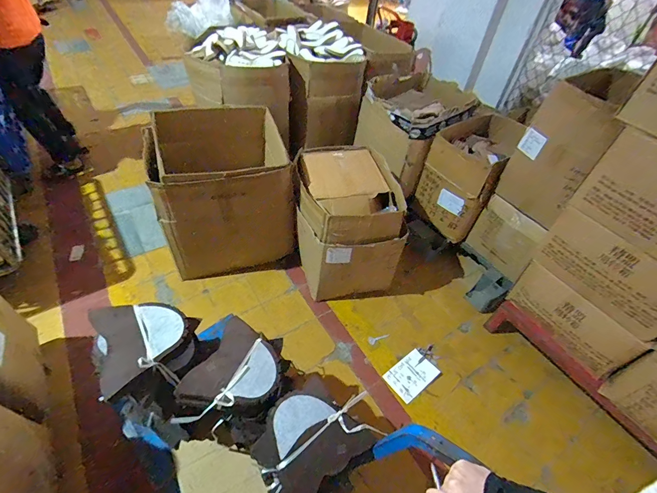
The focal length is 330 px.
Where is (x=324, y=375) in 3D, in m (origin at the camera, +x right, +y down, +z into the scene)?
(-0.016, 0.538, 1.388)

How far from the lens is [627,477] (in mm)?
1175

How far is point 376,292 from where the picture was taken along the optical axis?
5.381ft

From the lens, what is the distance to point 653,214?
943 millimetres

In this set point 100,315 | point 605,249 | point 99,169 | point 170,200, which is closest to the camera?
point 100,315

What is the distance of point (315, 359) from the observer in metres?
1.418

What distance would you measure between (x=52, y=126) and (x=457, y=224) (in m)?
2.271

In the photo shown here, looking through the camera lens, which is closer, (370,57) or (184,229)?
(184,229)

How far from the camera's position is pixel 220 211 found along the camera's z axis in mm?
1377

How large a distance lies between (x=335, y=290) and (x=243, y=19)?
1.822 metres

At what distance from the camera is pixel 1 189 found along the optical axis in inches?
59.94

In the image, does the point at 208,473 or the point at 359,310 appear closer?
the point at 208,473

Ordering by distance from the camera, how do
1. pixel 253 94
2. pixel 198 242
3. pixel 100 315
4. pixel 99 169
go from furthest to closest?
pixel 99 169
pixel 253 94
pixel 198 242
pixel 100 315

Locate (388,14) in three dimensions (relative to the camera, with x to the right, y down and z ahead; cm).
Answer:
(41.9, -160.9, 230.8)

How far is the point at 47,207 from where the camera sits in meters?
1.782

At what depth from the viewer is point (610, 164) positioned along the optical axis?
98.2 cm

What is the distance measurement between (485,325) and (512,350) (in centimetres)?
14.6

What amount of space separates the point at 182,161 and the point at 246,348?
1001mm

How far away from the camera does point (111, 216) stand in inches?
72.21

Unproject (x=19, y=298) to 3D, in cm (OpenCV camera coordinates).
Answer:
(-131.3, 21.9, 141.4)

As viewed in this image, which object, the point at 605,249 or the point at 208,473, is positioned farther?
the point at 605,249

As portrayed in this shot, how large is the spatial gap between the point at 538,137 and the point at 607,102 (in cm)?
21.6

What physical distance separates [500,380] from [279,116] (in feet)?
5.800
